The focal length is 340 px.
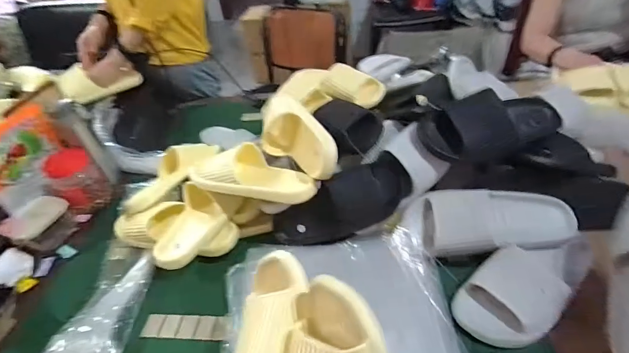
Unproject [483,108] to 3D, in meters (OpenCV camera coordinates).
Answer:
(0.305, -0.122, 0.620)

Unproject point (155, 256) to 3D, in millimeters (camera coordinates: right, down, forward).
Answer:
(-279, 140, 604)

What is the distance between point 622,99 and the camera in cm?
78.6

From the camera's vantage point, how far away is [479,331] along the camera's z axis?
0.497 metres

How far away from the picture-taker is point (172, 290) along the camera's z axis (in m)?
0.605

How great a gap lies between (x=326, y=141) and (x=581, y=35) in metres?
1.159

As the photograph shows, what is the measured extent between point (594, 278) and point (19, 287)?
0.976 meters

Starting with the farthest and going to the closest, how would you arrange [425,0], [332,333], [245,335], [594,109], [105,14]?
[425,0]
[105,14]
[594,109]
[245,335]
[332,333]

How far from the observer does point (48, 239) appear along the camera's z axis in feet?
2.359

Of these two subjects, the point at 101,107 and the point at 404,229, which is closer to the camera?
the point at 404,229

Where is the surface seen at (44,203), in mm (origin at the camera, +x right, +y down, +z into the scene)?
(-558, 56, 710)

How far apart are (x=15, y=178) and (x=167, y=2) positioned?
60.0 cm

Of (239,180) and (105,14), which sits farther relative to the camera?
(105,14)

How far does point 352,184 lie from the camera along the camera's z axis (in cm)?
63.8

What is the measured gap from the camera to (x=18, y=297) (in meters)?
0.641

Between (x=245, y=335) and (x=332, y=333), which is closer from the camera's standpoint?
(x=332, y=333)

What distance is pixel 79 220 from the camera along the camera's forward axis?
767 millimetres

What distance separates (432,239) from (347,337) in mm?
340

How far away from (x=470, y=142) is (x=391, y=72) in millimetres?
252

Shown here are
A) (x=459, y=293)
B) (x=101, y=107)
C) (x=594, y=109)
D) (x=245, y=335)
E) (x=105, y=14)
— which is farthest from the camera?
(x=105, y=14)

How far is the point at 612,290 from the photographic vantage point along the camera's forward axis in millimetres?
477

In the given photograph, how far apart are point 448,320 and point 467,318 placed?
3.2 cm

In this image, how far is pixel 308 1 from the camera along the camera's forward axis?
2039 mm
